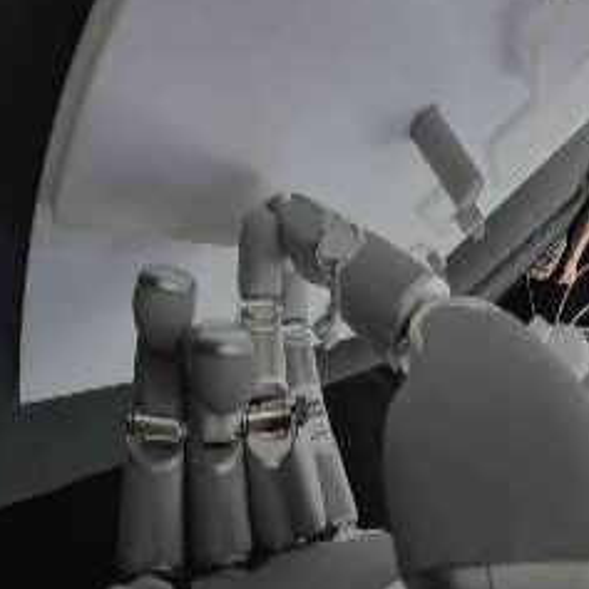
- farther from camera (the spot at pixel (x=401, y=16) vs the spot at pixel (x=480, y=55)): the spot at pixel (x=480, y=55)
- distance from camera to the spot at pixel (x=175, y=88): 10 cm
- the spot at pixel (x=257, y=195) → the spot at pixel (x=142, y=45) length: 7 cm
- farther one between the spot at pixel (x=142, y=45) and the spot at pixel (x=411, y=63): the spot at pixel (x=411, y=63)
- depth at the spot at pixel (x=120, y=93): 9 cm
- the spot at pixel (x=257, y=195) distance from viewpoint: 15 cm
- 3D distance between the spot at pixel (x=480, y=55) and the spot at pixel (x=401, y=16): 6 cm
